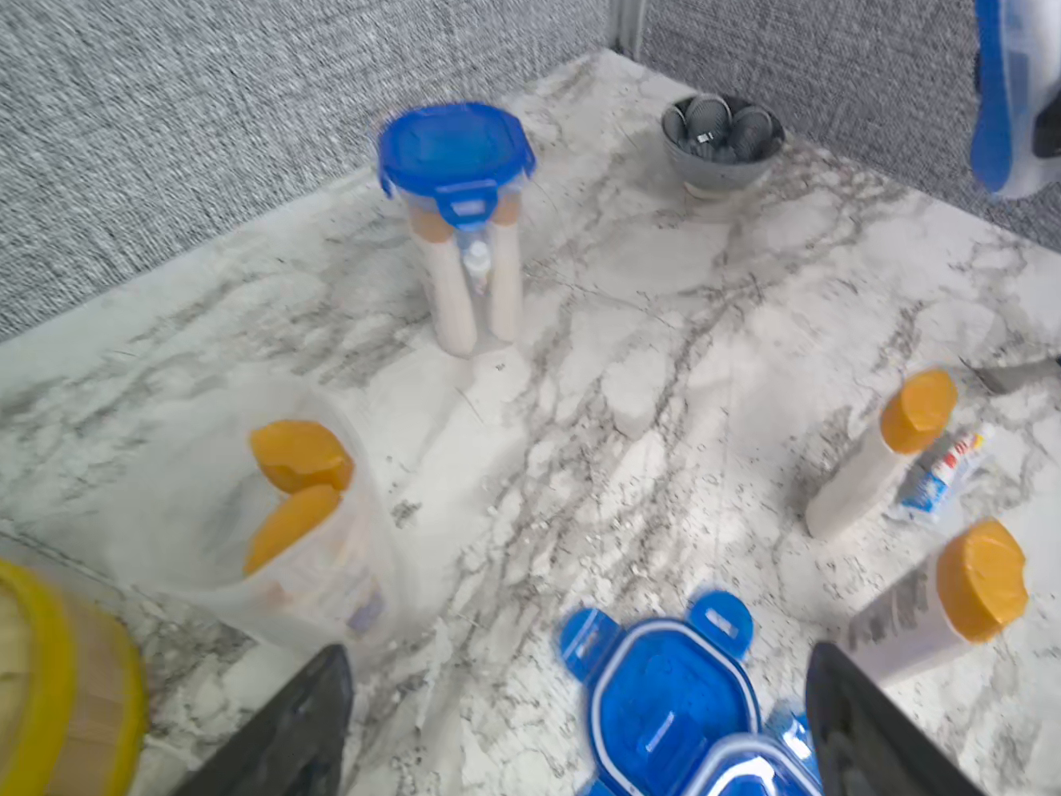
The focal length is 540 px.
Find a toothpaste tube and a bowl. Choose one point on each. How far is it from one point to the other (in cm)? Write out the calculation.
Toothpaste tube: pixel (920, 506), depth: about 32.7 cm
Bowl: pixel (712, 179), depth: about 47.6 cm
Gap across the image: about 24.9 cm
Depth gap = 47.6 - 32.7 = 14.9 cm
Straight-line distance = sqrt(gap across the image^2 + depth gap^2) = sqrt(24.9^2 + 14.9^2) = 29.0 cm
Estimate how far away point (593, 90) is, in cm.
63.4
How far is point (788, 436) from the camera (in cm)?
36.7
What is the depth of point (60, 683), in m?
0.21
